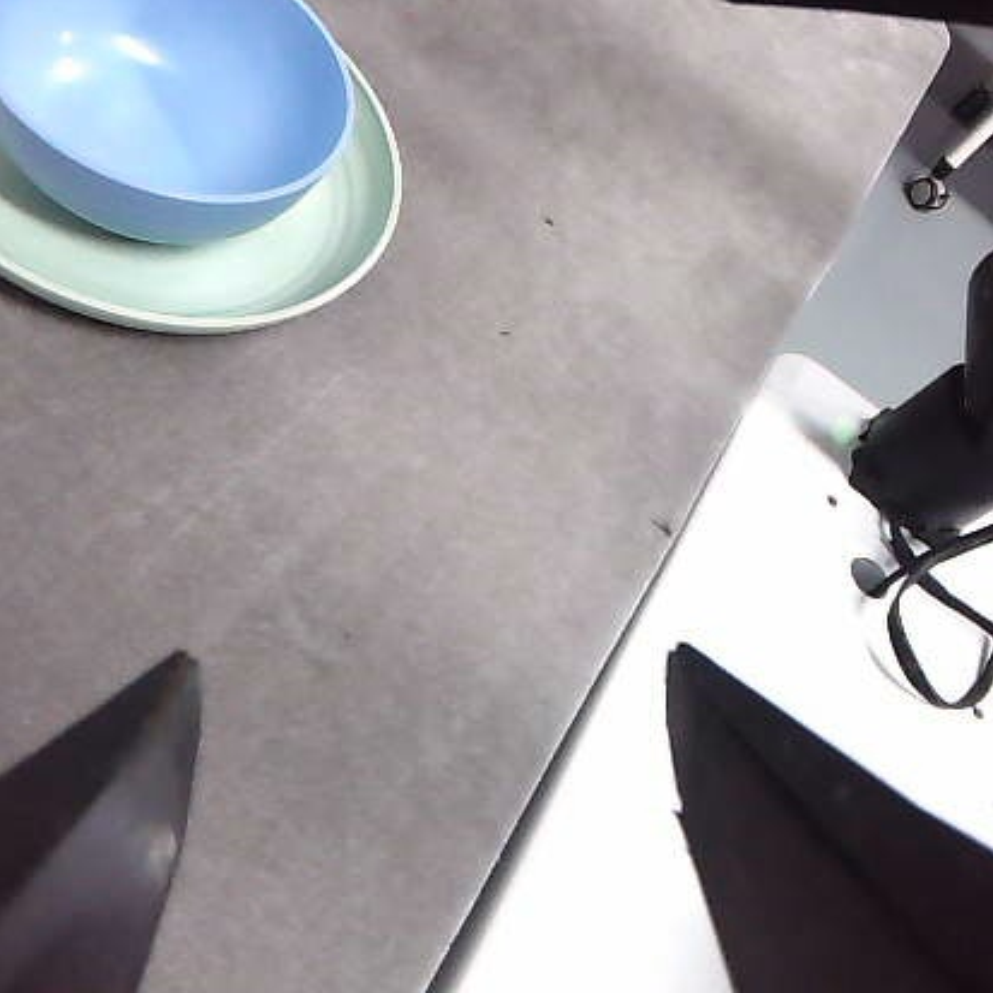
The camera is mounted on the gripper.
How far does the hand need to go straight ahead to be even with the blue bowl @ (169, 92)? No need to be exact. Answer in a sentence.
Along where the gripper points, the separation between its tips and the blue bowl is 37cm.

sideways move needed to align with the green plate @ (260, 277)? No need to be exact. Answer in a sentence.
With respect to the gripper tips, the lateral displacement of the green plate is 7cm to the left.

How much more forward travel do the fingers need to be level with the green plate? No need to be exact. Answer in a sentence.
The approach-axis offset between the TCP and the green plate is 31cm.

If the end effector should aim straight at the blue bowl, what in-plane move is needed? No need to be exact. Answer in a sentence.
Depth aside, aligning with the blue bowl needs a move of 11cm to the left and 4cm up.

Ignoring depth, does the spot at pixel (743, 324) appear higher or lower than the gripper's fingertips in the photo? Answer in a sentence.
In the photo, the spot at pixel (743, 324) appears higher than the gripper's fingertips.

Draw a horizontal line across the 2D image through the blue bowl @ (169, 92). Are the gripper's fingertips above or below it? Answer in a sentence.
In the 2D image, the gripper's fingertips are below the blue bowl @ (169, 92).

